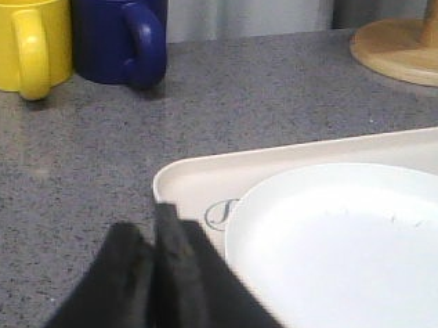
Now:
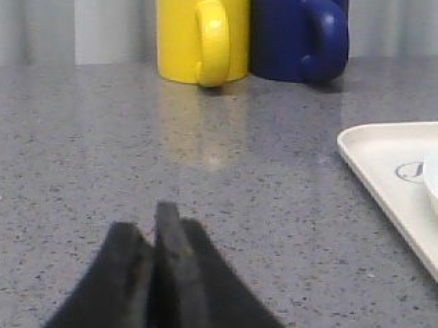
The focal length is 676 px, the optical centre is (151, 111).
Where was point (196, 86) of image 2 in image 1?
[18, 96]
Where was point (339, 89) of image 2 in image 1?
[160, 93]
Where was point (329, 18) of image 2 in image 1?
[146, 29]
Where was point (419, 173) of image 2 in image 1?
[225, 218]
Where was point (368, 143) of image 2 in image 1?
[182, 179]
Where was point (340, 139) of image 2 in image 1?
[155, 182]
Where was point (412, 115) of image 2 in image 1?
[225, 129]
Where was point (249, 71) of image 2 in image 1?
[73, 72]
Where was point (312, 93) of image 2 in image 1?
[135, 101]
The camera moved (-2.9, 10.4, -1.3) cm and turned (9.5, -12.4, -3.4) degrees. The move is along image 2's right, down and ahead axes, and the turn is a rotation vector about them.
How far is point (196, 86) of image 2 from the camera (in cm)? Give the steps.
Match in image 1: (18, 96)
Lens distortion: small
Without the rotation = (18, 96) rotated by (-9.5, 12.4, 3.4) degrees = (163, 205)
Parallax in y = 205 − 86 = 119 px
Pixels from centre = 205 − 111 = 94 px
Depth = (focal length × move down − pixels from centre × move ahead) ÷ parallax = (676 × 10.4 − 94 × (-1.3)) ÷ 119 = (7030.4 − (-122.2)) ÷ 119 = 7152.6 ÷ 119 = 60.1 cm
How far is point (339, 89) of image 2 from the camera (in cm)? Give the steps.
Match in image 1: (160, 93)
Lens distortion: small
Without the rotation = (160, 93) rotated by (-9.5, 12.4, 3.4) degrees = (308, 212)
Parallax in y = 212 − 89 = 123 px
Pixels from centre = 212 − 111 = 101 px
Depth = (focal length × move down − pixels from centre × move ahead) ÷ parallax = (676 × 10.4 − 101 × (-1.3)) ÷ 123 = (7030.4 − (-131.3)) ÷ 123 = 7161.7 ÷ 123 = 58.2 cm
